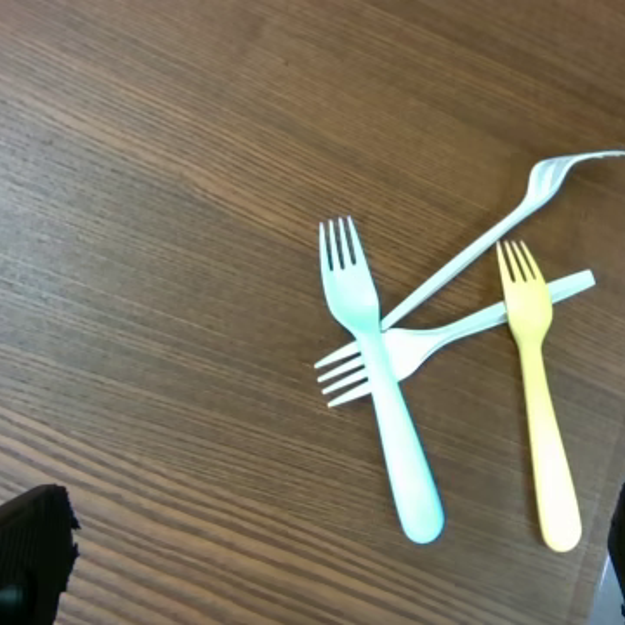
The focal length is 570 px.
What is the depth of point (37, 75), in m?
0.257
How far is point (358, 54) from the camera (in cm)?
29.4
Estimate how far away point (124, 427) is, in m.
0.247
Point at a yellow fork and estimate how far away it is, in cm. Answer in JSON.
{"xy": [523, 280], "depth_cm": 29.2}
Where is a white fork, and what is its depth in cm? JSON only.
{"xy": [346, 275], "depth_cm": 27.2}
